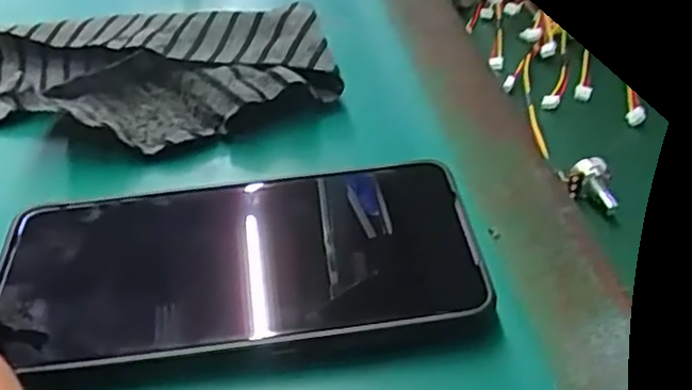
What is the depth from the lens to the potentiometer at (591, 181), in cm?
28.9
